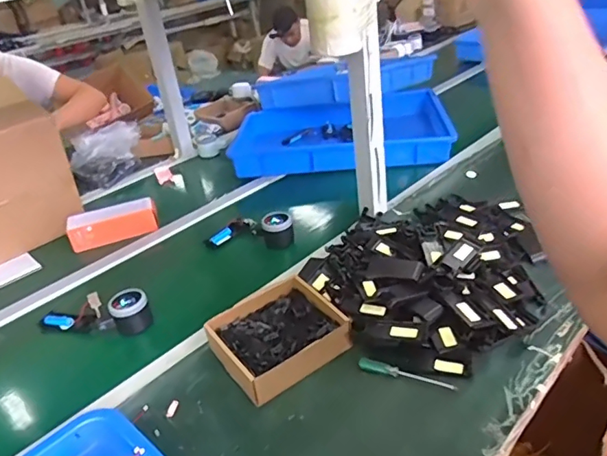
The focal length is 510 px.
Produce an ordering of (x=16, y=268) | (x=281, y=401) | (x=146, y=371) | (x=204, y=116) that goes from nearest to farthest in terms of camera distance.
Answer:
1. (x=281, y=401)
2. (x=146, y=371)
3. (x=16, y=268)
4. (x=204, y=116)

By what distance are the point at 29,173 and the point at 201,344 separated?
57.8 centimetres

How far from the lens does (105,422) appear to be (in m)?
0.618

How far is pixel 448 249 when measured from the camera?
80.6 centimetres

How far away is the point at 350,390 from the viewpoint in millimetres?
658

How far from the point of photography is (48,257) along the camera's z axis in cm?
107.1

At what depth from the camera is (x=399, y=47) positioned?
7.113 ft

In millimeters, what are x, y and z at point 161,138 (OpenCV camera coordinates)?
(-408, -258, 1455)

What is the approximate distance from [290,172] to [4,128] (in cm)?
60.6

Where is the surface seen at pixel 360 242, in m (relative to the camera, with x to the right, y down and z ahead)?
(0.097, 0.025, 0.870)

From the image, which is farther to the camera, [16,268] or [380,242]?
[16,268]

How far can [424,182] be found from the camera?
110.8cm

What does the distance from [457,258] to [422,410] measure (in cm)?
25.6

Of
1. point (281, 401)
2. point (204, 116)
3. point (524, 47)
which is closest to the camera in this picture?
point (524, 47)

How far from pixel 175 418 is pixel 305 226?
75.4cm

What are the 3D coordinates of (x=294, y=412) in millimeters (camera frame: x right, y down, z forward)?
(-11, 232, 638)

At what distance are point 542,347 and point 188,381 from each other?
48.3 cm

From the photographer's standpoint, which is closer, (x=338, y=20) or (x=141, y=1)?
(x=338, y=20)

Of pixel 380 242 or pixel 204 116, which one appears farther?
pixel 204 116

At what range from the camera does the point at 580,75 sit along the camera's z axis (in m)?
0.366

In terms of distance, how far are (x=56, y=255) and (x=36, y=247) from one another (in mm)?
45

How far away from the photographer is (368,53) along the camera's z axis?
81.8cm

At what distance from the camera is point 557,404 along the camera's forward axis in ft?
3.417
